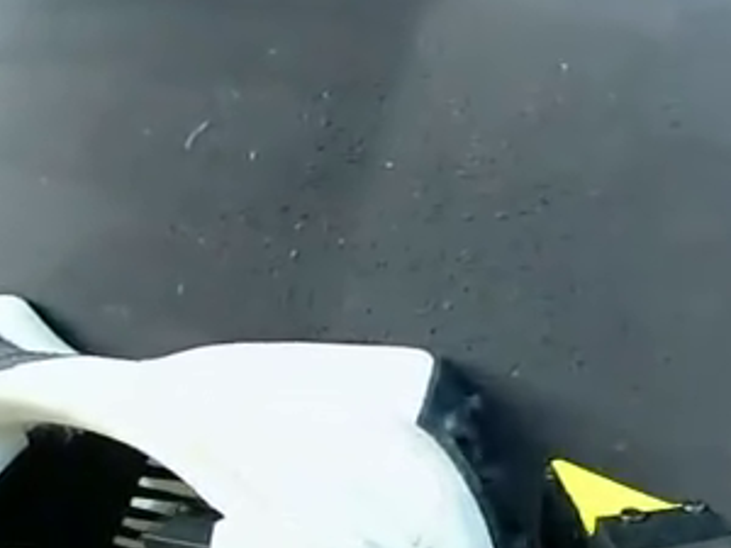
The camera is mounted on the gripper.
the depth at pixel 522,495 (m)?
About 0.139 meters.
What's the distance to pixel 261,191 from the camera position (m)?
0.162 meters.
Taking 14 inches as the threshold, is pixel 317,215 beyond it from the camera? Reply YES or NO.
NO
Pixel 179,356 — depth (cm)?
Pixel 179,356 sits about 15.9 centimeters away.
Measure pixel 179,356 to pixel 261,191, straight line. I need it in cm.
6.0 centimeters or so.
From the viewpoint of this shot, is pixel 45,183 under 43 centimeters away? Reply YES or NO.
YES
